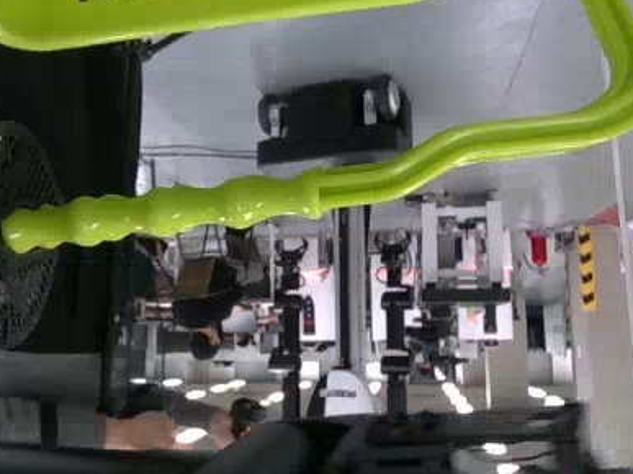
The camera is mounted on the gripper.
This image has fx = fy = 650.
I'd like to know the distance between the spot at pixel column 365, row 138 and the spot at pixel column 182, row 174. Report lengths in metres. 1.64 m
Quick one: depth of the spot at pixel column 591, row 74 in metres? 2.44 m
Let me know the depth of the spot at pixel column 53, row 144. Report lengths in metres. 1.11 m
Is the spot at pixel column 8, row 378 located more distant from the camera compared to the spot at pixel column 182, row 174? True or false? false
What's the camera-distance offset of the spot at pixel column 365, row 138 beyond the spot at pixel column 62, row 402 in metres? 1.21 m
